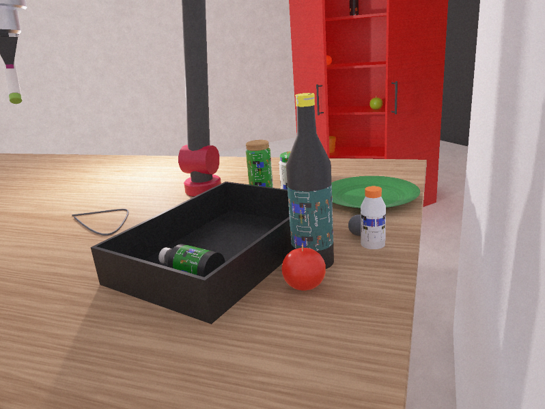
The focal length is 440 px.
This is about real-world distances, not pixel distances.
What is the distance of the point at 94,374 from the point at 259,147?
2.090 ft

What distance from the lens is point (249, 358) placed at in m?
0.585

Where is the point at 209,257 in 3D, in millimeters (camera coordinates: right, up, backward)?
(-105, -88, -738)

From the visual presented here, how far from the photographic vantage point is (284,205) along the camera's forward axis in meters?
0.986

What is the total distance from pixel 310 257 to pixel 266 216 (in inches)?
13.26

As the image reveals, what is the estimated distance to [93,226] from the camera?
1.062 meters

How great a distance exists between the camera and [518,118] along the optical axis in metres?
0.564

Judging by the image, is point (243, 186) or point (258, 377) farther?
point (243, 186)

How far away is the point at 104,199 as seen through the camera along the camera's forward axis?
1242mm

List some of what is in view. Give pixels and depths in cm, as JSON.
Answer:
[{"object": "bottle", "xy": [373, 219], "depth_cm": 82.1}, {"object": "jar", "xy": [259, 163], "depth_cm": 107.6}, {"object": "marker", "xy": [13, 85], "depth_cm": 67.6}]

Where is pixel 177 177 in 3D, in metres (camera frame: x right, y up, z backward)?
(-0.295, 0.083, -1.386)

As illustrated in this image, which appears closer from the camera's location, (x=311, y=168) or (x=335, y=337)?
(x=335, y=337)

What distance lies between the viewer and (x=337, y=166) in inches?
53.69

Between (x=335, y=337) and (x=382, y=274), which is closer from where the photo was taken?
(x=335, y=337)

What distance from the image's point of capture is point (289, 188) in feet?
2.466

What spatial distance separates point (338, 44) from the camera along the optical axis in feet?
9.031

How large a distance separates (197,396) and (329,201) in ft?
1.221

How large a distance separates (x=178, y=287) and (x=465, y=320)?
790mm
